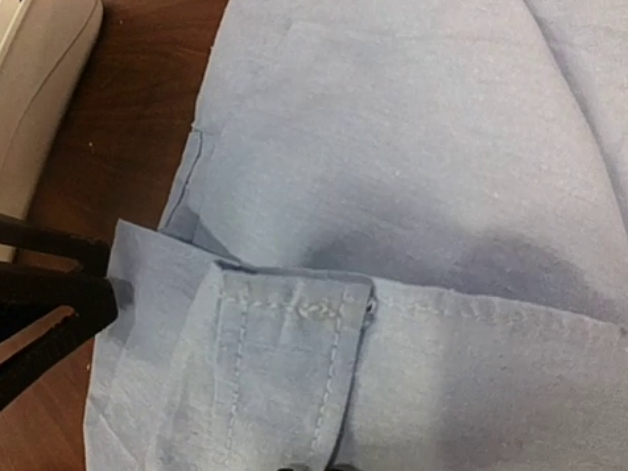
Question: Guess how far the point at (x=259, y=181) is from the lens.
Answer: The point at (x=259, y=181) appears at a camera distance of 0.144 m.

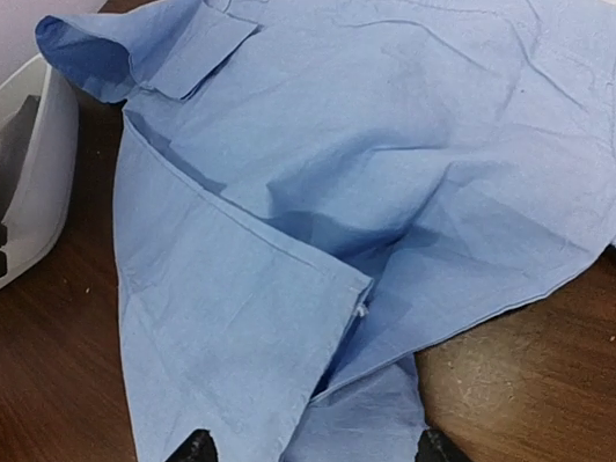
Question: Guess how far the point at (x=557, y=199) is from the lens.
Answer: The point at (x=557, y=199) appears at a camera distance of 0.179 m.

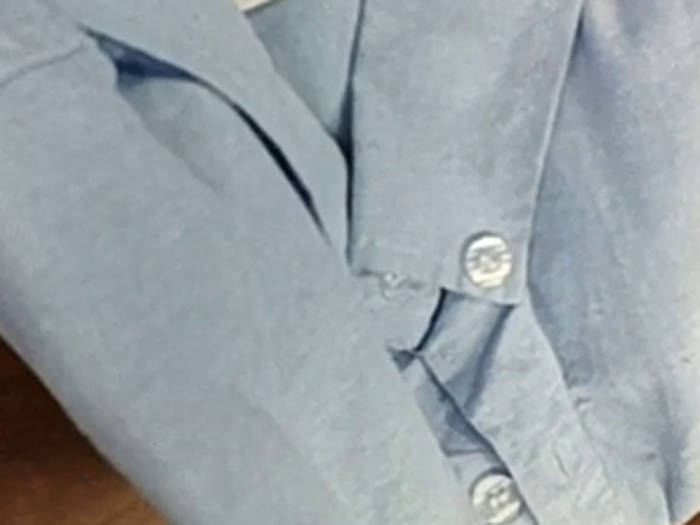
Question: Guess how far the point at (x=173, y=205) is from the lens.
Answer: The point at (x=173, y=205) appears at a camera distance of 0.092 m.

